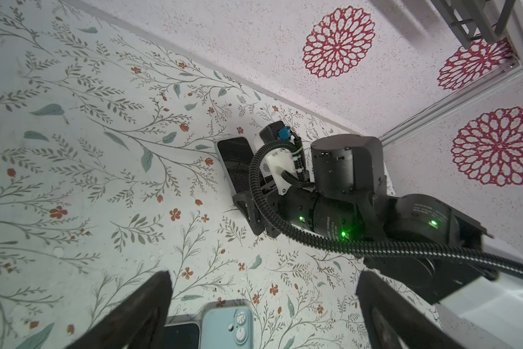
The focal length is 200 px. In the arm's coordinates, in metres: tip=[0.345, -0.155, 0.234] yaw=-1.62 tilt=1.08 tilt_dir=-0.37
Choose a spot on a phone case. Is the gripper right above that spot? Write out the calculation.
Phone case: at (226, 323)
Spot straight below the gripper: (171, 291)
Gap right in the image ~ 0.081 m
Gap up in the image ~ -0.037 m
Image right, in the arm's axes = (cos(yaw), sin(yaw)) = (cos(-1.62), sin(-1.62)) = (-0.049, -0.999)
Image up, in the arm's axes = (-sin(yaw), cos(yaw)) = (0.999, -0.049)
Move = gap right * image right + gap up * image up = 0.081 * (-0.049, -0.999) + (-0.037) * (0.999, -0.049) = (-0.041, -0.079) m
New position = tip + move = (0.345, -0.155) + (-0.041, -0.079) = (0.304, -0.234) m
Length of the move = sqrt((-0.041)**2 + (-0.079)**2) = 0.089 m
Lined up (within 0.02 m)? 0.089 >= 0.02, so no
